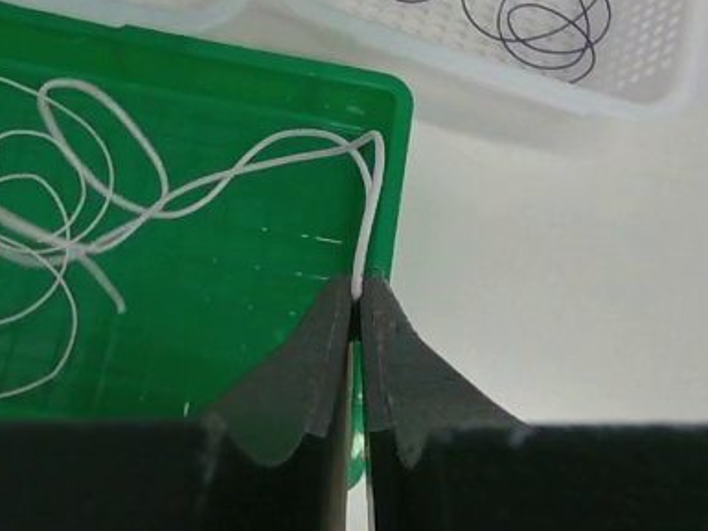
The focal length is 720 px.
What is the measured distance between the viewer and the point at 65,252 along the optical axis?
45.0cm

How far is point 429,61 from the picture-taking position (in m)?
0.402

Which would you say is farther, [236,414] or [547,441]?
[236,414]

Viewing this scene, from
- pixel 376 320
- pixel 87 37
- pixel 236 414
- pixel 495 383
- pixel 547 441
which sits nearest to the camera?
pixel 547 441

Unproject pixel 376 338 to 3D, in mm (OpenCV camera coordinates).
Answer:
(3, 10, 106)

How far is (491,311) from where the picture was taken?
48.2 centimetres

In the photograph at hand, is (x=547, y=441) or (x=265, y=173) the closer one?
(x=547, y=441)

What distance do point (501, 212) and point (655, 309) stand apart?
0.126 metres

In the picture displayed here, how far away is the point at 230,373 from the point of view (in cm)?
45.1

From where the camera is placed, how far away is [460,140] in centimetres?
50.1

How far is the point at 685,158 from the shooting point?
521 mm

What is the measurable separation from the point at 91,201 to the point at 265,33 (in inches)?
6.09

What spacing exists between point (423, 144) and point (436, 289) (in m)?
0.102

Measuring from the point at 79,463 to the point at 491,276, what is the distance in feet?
1.525

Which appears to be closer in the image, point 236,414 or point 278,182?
point 236,414

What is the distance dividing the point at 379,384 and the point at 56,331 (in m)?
0.396

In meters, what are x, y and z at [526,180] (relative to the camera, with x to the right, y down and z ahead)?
(0.121, -0.060, 0.502)

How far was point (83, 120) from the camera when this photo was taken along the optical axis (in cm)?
46.7

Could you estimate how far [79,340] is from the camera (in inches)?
17.41

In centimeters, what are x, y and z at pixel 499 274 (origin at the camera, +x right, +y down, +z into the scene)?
(9.8, 0.6, 48.7)

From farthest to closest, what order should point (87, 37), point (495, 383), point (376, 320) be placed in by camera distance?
point (495, 383) > point (87, 37) > point (376, 320)

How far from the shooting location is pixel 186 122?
0.476 metres

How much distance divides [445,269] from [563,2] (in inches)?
8.92
